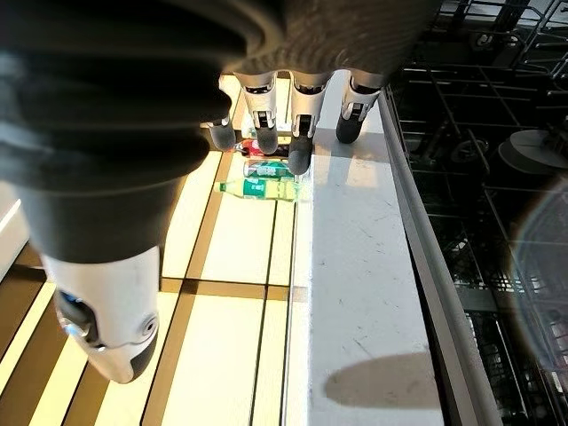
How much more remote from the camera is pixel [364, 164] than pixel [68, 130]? Around 3.5 inches.
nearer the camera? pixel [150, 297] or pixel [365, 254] Pixel [150, 297].
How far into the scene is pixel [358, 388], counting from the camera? Around 3.1 inches.
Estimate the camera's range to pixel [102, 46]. Around 1.5 inches.
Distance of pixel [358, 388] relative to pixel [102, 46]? Around 3.7 inches.
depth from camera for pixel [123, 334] Around 2.9 inches.
